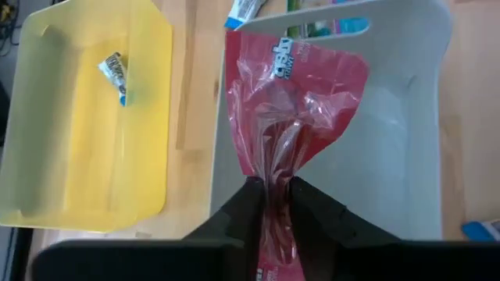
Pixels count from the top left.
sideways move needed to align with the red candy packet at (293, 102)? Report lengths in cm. Right: 0.7 cm
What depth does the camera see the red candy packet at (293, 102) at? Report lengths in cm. Approx. 10.5 cm
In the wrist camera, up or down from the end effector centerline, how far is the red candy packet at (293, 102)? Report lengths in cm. Up: 3.5 cm
